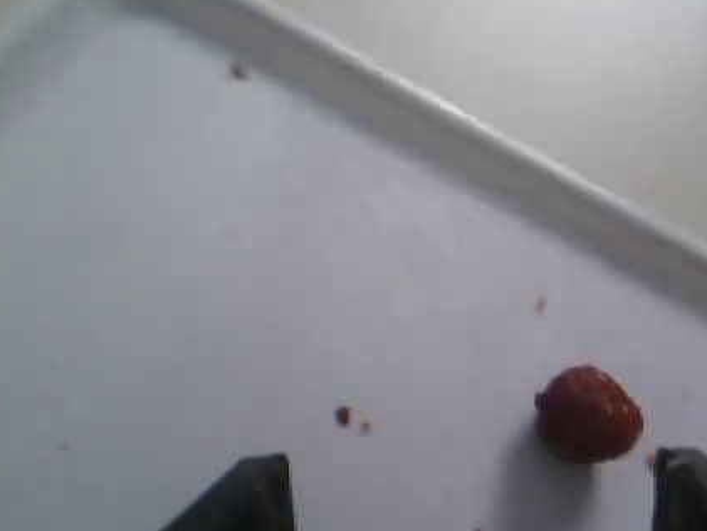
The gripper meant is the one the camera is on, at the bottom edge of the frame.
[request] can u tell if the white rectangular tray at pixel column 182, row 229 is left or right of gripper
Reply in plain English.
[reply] Measured against the claw, the white rectangular tray at pixel column 182, row 229 lies left.
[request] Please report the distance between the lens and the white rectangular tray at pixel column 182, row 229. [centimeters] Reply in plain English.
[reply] The white rectangular tray at pixel column 182, row 229 appears at a camera distance of 22.9 centimetres.
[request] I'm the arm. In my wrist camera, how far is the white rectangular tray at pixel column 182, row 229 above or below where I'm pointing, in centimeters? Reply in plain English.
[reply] Relative to where the jaws point in the wrist view, the white rectangular tray at pixel column 182, row 229 is 0.7 centimetres up.
